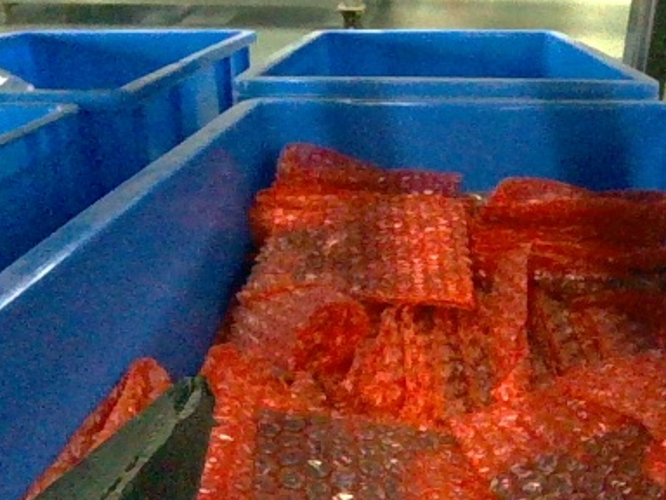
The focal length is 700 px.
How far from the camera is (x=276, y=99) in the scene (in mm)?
559

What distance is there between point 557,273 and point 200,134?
0.246 metres

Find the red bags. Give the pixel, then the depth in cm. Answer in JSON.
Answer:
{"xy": [446, 384], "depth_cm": 33.4}

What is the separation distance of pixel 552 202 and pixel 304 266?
0.169 meters

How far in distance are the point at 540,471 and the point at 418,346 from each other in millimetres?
114

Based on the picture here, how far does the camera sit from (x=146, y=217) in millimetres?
350

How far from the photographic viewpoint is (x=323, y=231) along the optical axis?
0.466 meters

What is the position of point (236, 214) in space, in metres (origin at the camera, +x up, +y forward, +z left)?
(0.024, 0.482, 0.064)

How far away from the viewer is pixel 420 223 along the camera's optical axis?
458mm

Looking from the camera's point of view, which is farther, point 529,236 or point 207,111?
point 207,111

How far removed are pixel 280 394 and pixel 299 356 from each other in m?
0.043

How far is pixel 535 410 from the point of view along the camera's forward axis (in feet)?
0.949

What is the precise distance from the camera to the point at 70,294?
28.1 centimetres

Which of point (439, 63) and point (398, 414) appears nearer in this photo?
point (398, 414)

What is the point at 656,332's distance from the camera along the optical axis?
42.3cm

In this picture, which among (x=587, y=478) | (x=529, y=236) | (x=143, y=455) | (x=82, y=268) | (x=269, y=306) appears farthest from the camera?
(x=529, y=236)

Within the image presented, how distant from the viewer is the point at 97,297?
11.87 inches

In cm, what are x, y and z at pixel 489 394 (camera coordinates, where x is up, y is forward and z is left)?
(-6.7, 31.5, -7.3)
